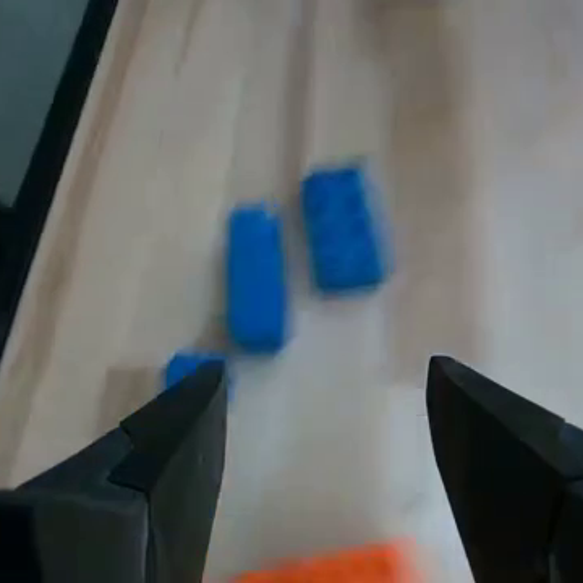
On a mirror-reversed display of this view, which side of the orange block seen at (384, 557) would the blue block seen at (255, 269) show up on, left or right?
right
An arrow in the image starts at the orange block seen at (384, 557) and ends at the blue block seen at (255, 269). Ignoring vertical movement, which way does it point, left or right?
left
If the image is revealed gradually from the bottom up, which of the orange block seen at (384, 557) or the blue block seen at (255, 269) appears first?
the orange block
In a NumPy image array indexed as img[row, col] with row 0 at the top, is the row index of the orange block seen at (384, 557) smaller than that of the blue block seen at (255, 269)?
no
